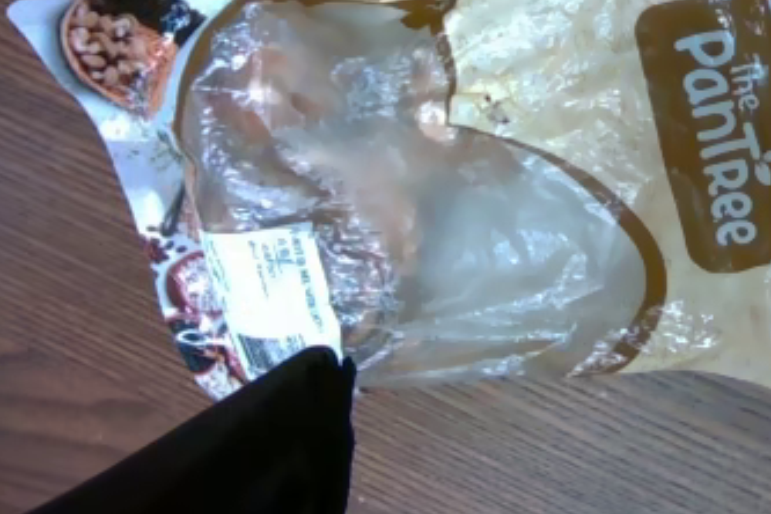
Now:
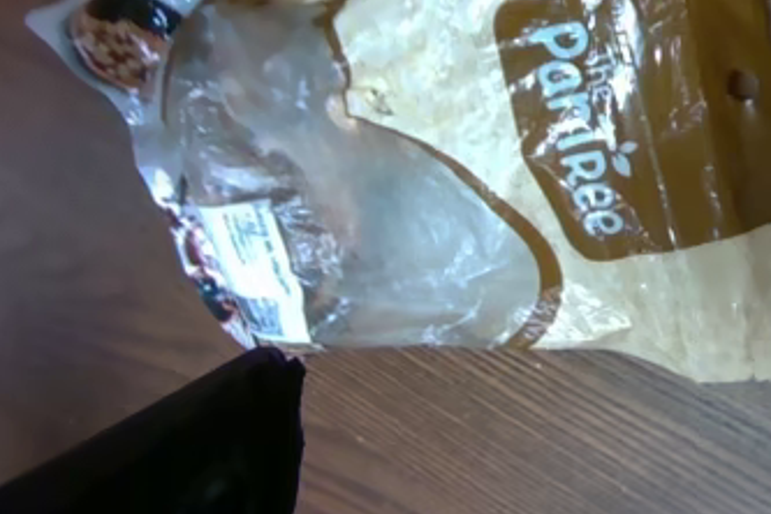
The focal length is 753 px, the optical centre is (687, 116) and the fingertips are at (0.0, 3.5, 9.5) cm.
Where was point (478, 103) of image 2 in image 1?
[614, 110]
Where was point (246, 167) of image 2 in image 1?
[284, 186]
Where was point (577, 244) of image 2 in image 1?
[698, 257]
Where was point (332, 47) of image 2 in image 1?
[438, 50]
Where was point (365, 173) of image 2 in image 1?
[450, 188]
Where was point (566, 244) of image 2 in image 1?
[684, 257]
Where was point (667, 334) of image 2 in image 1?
out of view
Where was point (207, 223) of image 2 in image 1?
[217, 253]
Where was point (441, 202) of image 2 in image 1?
[551, 217]
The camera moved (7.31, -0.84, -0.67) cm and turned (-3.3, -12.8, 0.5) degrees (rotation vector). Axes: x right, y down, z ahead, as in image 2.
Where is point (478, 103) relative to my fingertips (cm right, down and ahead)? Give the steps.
Match in image 1: (614, 110)
Lens distortion: small
Without the rotation = (614, 110) rotated by (3.3, 12.8, -0.5) degrees = (783, 66)
Disparity in x = 783 - 478 = 305 px
Pixels from centre = 783 - 687 = 96 px
Depth = (focal length · move right - pixels from centre · move ahead) / disparity = (753 · 7.31 - 96 · (-0.67)) / 305 = (5504.43 - (-64.32)) / 305 = 5568.75 / 305 = 18.3 cm
Right of the camera = (x - centre x) · depth / focal length = (478 - 687) · 18.3 / 753 = -5.1 cm
Down from the camera = (y - centre y) · depth / focal length = (103 - 116) · 18.3 / 753 = -0.3 cm
Offset = (right, down, depth) - fingertips = (-5.1, -0.3, 18.3) - (0.0, 3.5, 9.5) = (-5.1, -3.8, 8.8) cm
Would closing now pinch that exact spot? no
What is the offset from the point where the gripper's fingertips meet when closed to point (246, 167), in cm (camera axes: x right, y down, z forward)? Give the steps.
Match in image 1: (284, 186)
Lens distortion: small
Without the rotation = (284, 186) rotated by (3.3, 12.8, -0.5) degrees = (482, 141)
Disparity in x = 482 - 246 = 236 px
Pixels from centre = 482 - 687 = -205 px
Depth = (focal length · move right - pixels from centre · move ahead) / disparity = (753 · 7.31 - (-205) · (-0.67)) / 236 = (5504.43 - 137.35) / 236 = 5367.08 / 236 = 22.7 cm
Right of the camera = (x - centre x) · depth / focal length = (246 - 687) · 22.7 / 753 = -13.3 cm
Down from the camera = (y - centre y) · depth / focal length = (167 - 116) · 22.7 / 753 = 1.5 cm
Offset = (right, down, depth) - fingertips = (-13.3, 1.5, 22.7) - (0.0, 3.5, 9.5) = (-13.3, -2.0, 13.2) cm
Would closing now pinch that exact spot? no
